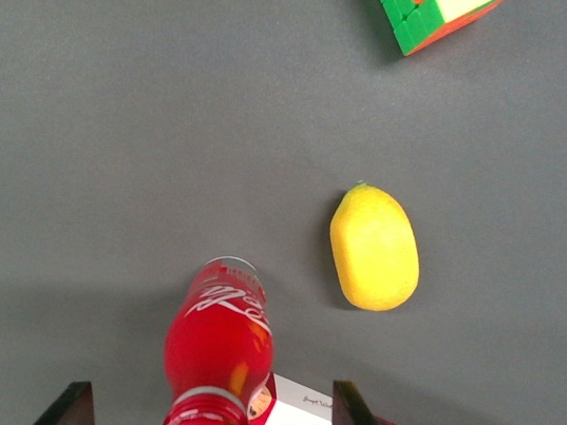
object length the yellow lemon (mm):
83
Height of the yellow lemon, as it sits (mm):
44
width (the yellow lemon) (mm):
50
